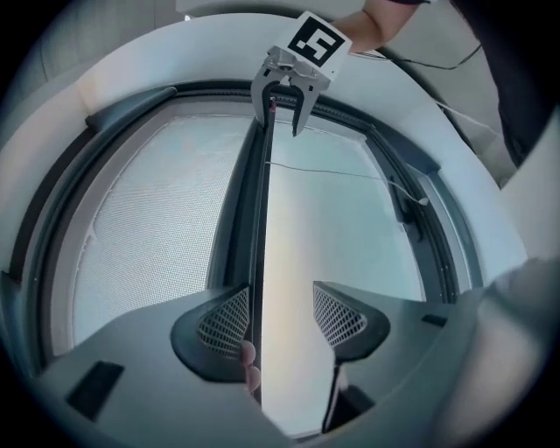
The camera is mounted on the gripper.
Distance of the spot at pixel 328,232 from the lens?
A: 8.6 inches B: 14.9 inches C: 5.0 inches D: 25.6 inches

A

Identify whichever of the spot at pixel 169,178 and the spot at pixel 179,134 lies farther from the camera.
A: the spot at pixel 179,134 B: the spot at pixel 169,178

A

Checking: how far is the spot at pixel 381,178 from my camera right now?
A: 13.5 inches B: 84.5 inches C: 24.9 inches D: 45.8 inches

A

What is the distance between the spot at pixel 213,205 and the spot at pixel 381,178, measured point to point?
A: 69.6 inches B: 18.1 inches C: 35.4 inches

B

